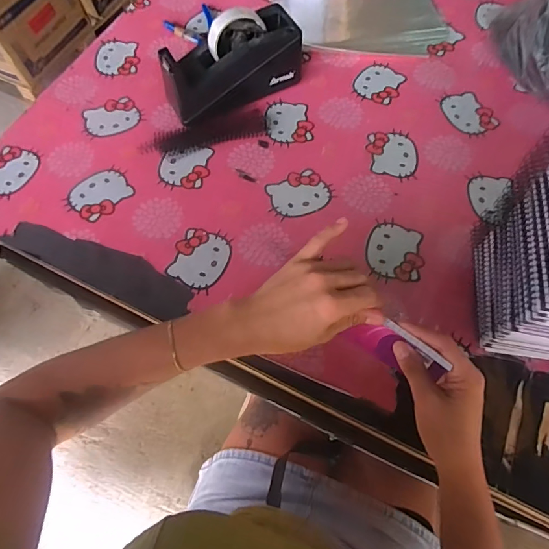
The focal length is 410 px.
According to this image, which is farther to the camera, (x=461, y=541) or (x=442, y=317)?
(x=442, y=317)

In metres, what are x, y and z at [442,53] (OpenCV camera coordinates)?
(0.286, -0.376, 0.675)

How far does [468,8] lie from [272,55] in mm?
413

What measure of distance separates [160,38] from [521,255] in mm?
663

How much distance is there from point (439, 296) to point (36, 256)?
0.520 meters

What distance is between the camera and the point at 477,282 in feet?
1.628

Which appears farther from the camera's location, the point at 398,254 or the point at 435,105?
the point at 435,105

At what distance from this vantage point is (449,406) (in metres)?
0.353

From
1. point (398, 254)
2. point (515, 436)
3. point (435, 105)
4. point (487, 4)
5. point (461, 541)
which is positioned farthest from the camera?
point (487, 4)

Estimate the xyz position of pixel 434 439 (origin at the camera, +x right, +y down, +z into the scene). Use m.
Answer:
(0.143, 0.145, 0.364)

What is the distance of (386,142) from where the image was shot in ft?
1.979

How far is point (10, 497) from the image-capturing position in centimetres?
29.3

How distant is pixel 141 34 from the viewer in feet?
2.334

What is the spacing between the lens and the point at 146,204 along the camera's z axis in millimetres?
572

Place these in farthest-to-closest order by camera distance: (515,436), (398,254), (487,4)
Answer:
(487,4) > (398,254) > (515,436)

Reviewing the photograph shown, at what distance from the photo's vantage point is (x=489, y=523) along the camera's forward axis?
1.138ft

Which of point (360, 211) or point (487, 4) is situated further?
point (487, 4)

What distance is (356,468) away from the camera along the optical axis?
0.635m

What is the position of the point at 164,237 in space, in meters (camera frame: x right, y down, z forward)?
(-0.145, -0.051, 0.550)

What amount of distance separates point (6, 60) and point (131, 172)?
153.6cm

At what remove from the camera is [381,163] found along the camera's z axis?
0.588 m

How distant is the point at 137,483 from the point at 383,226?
45.34 inches

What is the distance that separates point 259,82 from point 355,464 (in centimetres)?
60.5
